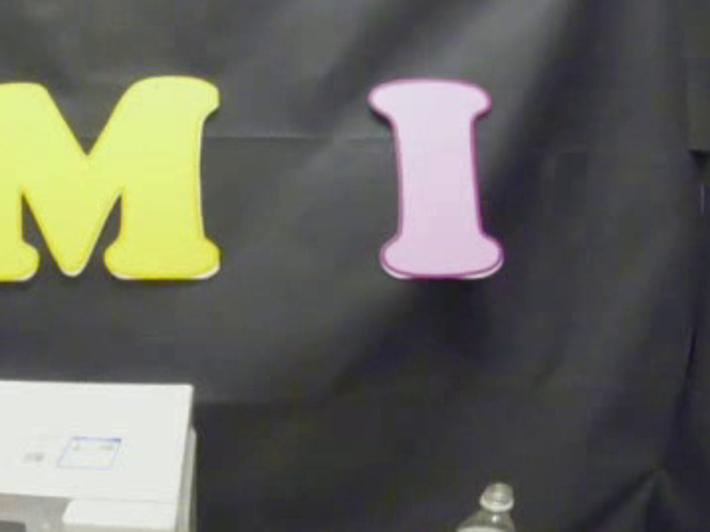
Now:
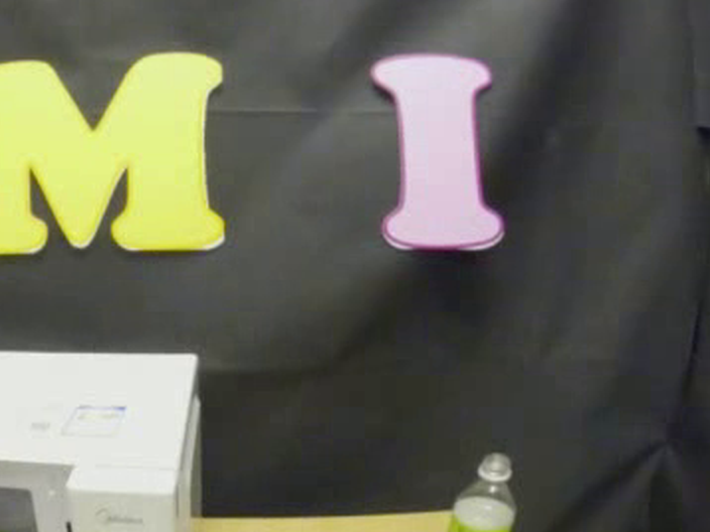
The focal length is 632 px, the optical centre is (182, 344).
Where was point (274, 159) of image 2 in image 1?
[270, 186]
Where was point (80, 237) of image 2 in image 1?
[72, 264]
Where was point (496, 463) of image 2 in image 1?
[498, 492]
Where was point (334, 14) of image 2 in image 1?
[331, 38]
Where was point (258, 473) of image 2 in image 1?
[255, 505]
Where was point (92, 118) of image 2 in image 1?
[86, 142]
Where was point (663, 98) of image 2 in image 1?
[658, 122]
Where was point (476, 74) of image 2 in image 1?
[474, 99]
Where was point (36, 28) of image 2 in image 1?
[31, 49]
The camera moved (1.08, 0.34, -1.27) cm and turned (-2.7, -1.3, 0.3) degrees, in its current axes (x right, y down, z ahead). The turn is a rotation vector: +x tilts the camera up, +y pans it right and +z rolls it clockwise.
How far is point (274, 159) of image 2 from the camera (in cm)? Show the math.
In image 1: (270, 186)
Lens distortion: too large to triangulate
Estimated depth ≈ 79.4 cm
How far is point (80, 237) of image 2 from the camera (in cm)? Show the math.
In image 1: (72, 264)
Lens distortion: too large to triangulate
Estimated depth ≈ 83.9 cm
